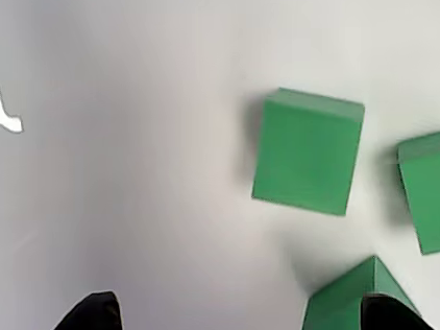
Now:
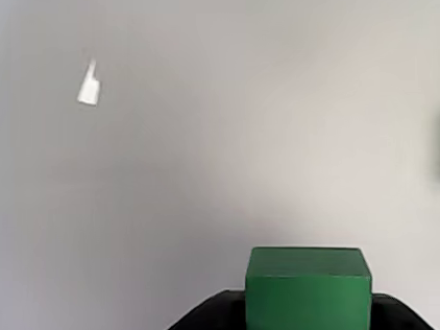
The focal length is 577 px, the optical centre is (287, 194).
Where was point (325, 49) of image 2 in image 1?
[233, 104]
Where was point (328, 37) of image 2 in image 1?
[232, 88]
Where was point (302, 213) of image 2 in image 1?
[262, 289]
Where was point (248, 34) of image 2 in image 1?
[140, 109]
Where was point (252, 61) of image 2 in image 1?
[154, 138]
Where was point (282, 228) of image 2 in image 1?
[244, 308]
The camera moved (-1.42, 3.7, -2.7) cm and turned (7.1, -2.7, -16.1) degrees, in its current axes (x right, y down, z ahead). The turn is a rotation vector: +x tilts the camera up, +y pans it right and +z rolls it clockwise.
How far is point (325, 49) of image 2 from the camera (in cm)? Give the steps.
In image 1: (233, 104)
Lens distortion: small
Without the rotation = (233, 104) rotated by (-7.1, 2.7, 16.1) degrees = (277, 168)
Parallax in y = 168 − 49 = 119 px
Pixels from centre = 168 − 194 = -26 px
Depth = (focal length × move down − pixels from centre × move ahead) / parallax = (577 × 3.7 − (-26) × (-2.7)) / 119 = (2134.9 − 70.2) / 119 = 2064.7 / 119 = 17.4 cm
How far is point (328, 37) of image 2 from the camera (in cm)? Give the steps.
In image 1: (232, 88)
Lens distortion: too large to triangulate
Estimated depth ≈ 16.8 cm
